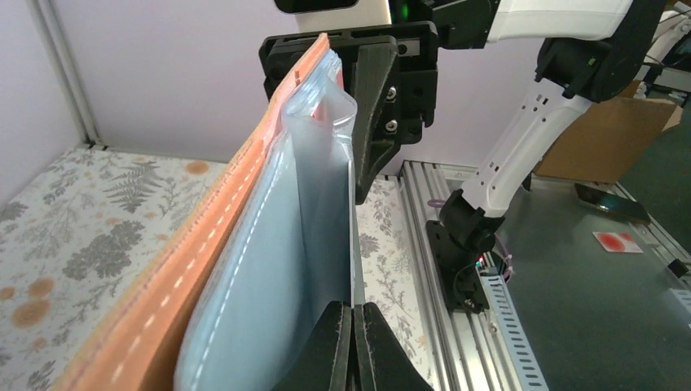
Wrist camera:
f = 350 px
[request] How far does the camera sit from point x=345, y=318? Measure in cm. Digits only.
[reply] 8.2
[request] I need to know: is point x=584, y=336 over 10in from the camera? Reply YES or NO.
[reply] YES
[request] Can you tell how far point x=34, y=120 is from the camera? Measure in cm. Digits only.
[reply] 64.4
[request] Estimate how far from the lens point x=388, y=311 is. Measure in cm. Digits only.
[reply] 54.8
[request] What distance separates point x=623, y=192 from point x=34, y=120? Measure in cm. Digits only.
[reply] 132.4
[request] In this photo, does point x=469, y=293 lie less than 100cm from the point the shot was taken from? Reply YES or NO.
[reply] YES
